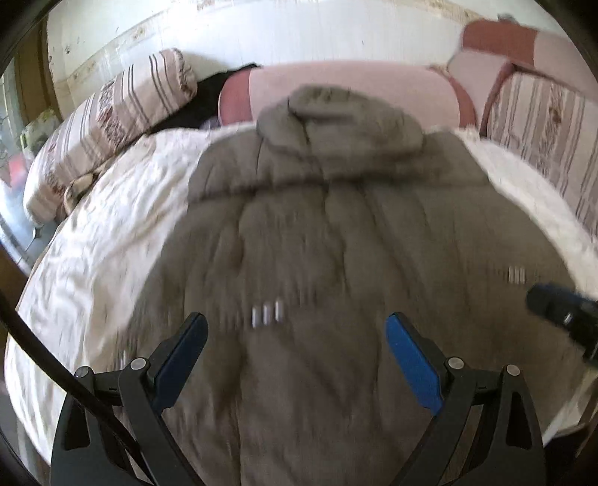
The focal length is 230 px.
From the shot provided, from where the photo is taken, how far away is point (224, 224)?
24.6 centimetres

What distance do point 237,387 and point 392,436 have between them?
0.104m

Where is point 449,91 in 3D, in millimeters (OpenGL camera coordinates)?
(472, 490, -471)

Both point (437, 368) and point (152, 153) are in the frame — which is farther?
point (152, 153)

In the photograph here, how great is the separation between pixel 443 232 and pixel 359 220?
0.096 metres

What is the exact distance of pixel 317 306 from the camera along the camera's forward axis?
16.8cm

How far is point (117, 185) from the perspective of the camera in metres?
0.446

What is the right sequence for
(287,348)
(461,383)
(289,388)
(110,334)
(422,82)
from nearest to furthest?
1. (461,383)
2. (289,388)
3. (287,348)
4. (110,334)
5. (422,82)

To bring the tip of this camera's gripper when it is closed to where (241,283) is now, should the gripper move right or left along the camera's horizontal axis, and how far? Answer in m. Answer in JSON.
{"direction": "left", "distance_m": 0.048}

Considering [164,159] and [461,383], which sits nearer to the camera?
[461,383]

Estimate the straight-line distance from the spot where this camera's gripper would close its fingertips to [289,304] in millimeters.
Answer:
44

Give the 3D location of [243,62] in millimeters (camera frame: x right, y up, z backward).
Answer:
(-193, 671, -611)

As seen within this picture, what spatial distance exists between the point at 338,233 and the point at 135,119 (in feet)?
2.094

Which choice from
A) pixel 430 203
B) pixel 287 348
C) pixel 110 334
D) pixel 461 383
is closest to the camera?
pixel 461 383

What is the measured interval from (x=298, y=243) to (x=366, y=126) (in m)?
0.190

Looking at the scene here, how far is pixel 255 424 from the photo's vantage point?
0.109m

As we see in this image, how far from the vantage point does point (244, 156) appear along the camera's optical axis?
1.007 feet

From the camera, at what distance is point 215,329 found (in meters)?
0.162

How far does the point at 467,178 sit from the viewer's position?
27.8 centimetres

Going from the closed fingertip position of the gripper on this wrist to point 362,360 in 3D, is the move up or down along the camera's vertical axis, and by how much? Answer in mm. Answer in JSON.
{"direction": "down", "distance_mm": 37}

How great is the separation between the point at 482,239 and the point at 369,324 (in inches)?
7.01

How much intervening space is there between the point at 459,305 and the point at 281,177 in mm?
244

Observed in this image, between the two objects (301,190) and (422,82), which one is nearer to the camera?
(301,190)

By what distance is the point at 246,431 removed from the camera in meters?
0.107

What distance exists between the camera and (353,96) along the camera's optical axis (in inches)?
13.03

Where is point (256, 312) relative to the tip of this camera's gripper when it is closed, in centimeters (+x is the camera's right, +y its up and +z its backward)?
(-3.1, -1.5, -4.1)

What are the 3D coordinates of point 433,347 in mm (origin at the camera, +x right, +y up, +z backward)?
(56, -41, -77)
